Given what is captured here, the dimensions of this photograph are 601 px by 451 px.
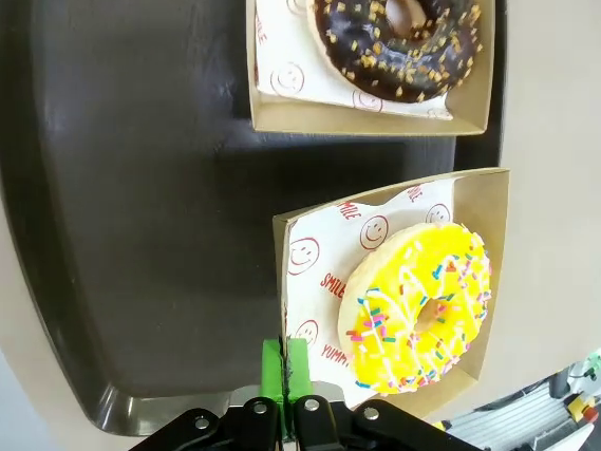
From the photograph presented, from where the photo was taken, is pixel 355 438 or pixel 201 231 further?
pixel 201 231

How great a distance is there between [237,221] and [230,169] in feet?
0.102

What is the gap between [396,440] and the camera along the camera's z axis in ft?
0.274

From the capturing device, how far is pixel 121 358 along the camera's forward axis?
23.7cm

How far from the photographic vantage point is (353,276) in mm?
163

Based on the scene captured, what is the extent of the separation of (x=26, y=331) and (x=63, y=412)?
3.36 inches

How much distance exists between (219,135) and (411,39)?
4.39 inches

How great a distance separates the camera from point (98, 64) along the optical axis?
169 mm

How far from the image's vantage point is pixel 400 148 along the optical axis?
0.226 m

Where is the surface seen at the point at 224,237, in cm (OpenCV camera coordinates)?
(-4.5, 0.7, 22.2)

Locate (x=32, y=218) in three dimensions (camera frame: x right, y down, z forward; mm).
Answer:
(-150, -6, 178)

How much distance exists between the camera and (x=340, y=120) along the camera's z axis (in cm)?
18.6

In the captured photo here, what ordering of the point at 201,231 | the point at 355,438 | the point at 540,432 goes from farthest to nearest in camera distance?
the point at 540,432 → the point at 201,231 → the point at 355,438

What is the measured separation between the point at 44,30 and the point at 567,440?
134.4 centimetres

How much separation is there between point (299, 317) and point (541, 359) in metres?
0.381

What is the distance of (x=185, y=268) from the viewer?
8.79 inches

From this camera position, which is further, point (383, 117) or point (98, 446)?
point (98, 446)

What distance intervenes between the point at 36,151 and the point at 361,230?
0.578 feet

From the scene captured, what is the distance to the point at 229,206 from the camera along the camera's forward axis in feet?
0.708

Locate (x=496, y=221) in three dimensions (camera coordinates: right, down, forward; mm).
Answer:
(106, -3, 189)

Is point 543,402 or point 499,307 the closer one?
point 499,307

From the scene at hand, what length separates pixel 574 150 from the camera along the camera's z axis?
0.882 ft

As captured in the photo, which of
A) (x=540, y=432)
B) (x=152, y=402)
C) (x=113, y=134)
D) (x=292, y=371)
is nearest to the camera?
(x=292, y=371)
